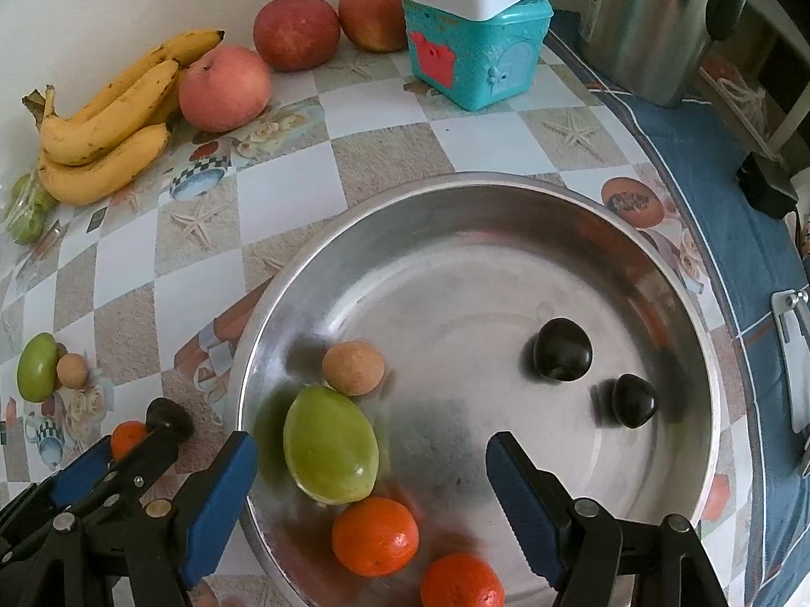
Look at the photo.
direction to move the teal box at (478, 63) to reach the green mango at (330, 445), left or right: left
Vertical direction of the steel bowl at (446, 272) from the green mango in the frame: up
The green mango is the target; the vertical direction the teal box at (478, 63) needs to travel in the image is down.
